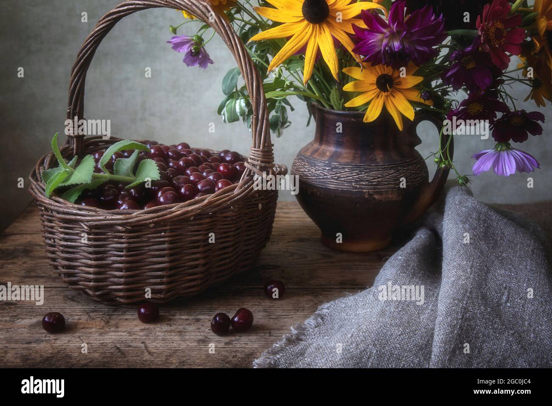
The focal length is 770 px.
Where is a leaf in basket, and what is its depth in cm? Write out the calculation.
Position in the image: (120, 148)
Endpoints: (98, 162), (142, 143)
Apparent size = √((142 - 98)² + (162 - 143)²) = 48 px
Actual size ≈ 4.6 cm
Distance from the camera = focal length × actual size / apparent size = 770 × 4.6 / 48 = 73.8 cm
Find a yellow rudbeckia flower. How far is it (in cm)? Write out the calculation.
Position in the image: (384, 91)
Endpoints: (347, 83), (432, 102)
Apparent size = √((432 - 347)² + (102 - 83)²) = 87 px
Actual size ≈ 8.4 cm
Distance from the camera = focal length × actual size / apparent size = 770 × 8.4 / 87 = 74.3 cm
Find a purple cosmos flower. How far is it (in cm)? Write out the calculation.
Position in the image: (504, 161)
Endpoints: (471, 157), (540, 164)
Apparent size = √((540 - 471)² + (164 - 157)²) = 69 px
Actual size ≈ 6.6 cm
Distance from the camera = focal length × actual size / apparent size = 770 × 6.6 / 69 = 73.7 cm
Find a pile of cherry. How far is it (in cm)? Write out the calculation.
Position in the image: (173, 180)
Endpoints: (82, 195), (242, 162)
Apparent size = √((242 - 82)² + (195 - 162)²) = 163 px
Actual size ≈ 16.5 cm
Distance from the camera = focal length × actual size / apparent size = 770 × 16.5 / 163 = 77.9 cm
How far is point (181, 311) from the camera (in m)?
0.740
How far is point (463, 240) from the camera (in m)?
0.751
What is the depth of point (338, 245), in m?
0.871
